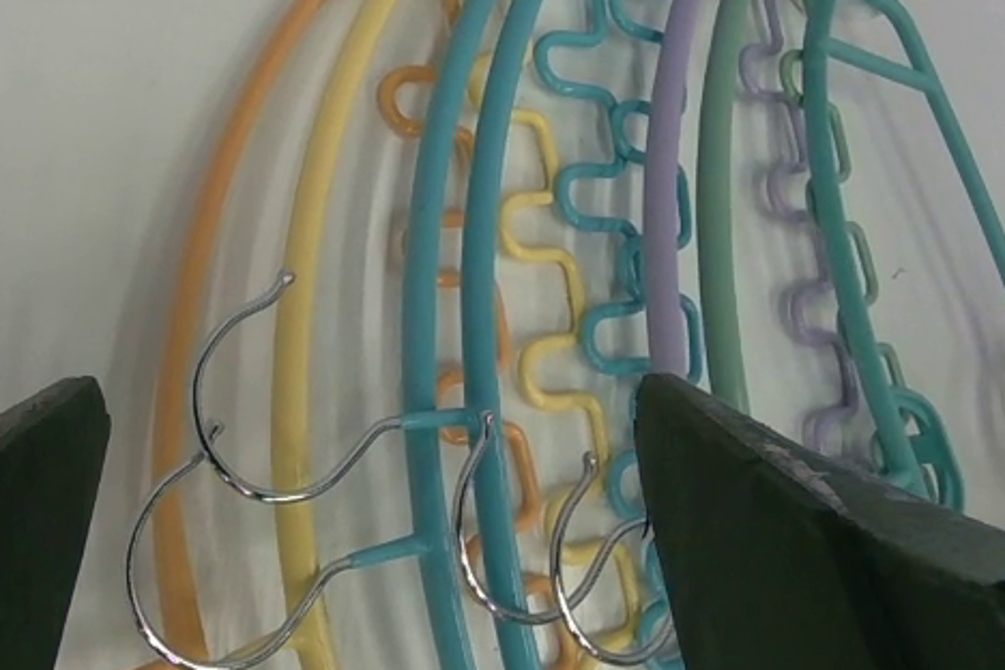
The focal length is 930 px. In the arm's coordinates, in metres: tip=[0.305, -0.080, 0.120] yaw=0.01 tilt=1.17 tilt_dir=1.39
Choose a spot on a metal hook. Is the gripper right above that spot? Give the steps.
Metal hook: at (651, 647)
Spot straight below the gripper: (214, 441)
Error right in the picture ≈ 0.138 m
Error up in the picture ≈ -0.058 m
Picture right, in the arm's axes = (cos(yaw), sin(yaw)) = (cos(0.01), sin(0.01)) = (1.000, 0.010)
Picture up, in the arm's axes = (-sin(yaw), cos(yaw)) = (-0.010, 1.000)
Move = error right × picture right + error up × picture up = 0.138 × (1.000, 0.010) + (-0.058) × (-0.010, 1.000) = (0.139, -0.057) m
New position = tip + move = (0.305, -0.080) + (0.139, -0.057) = (0.444, -0.137) m
Length of the move = √(0.139² + (-0.057)²) = 0.150 m
Lined up (within 0.02 m)? 0.150 ≥ 0.02, so no
